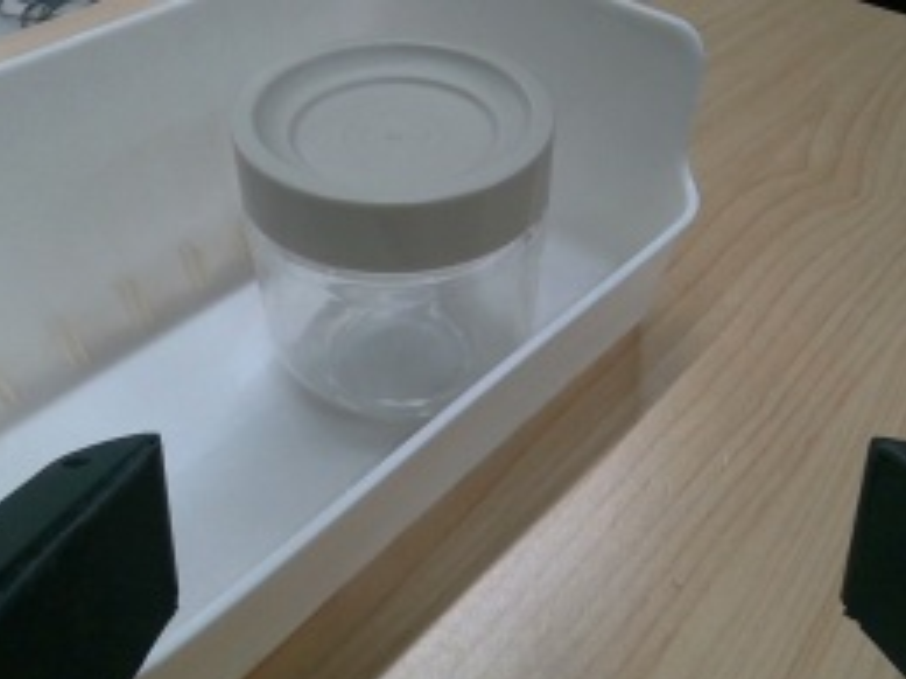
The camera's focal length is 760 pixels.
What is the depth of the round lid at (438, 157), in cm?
17.3
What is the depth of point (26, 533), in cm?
7.0
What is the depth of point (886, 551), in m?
0.088
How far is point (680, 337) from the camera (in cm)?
26.5
